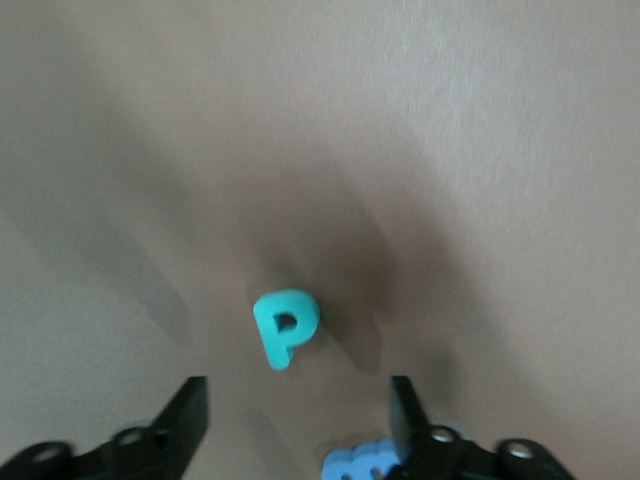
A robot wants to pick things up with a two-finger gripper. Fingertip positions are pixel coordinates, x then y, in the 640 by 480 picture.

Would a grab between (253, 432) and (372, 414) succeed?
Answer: No

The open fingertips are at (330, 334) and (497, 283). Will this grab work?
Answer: No

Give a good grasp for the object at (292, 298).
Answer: [[241, 336], [343, 319]]

